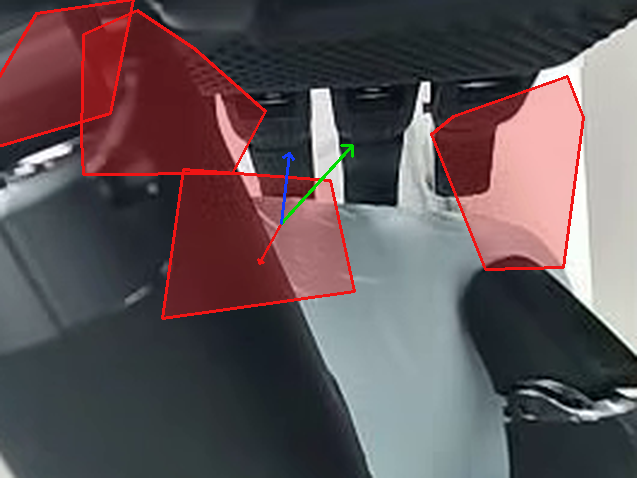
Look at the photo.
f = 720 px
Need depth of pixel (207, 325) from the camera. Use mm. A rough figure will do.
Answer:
Looking through the camera, pixel (207, 325) is about 65 mm away.
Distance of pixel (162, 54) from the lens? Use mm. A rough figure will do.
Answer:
From the lens, pixel (162, 54) is about 63 mm away.
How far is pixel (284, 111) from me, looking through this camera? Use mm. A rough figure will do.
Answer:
The distance from the camera to pixel (284, 111) is 134 mm.
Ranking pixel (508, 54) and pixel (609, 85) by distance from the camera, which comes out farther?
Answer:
Between pixel (508, 54) and pixel (609, 85), the one lying at greater depth is pixel (609, 85).
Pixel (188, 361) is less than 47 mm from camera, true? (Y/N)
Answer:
N
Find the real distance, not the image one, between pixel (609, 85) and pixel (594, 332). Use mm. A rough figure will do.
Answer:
The estimated distance from pixel (594, 332) to pixel (609, 85) is 204 mm.
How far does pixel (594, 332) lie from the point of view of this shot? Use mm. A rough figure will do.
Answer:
The scene depth at pixel (594, 332) is 154 mm.
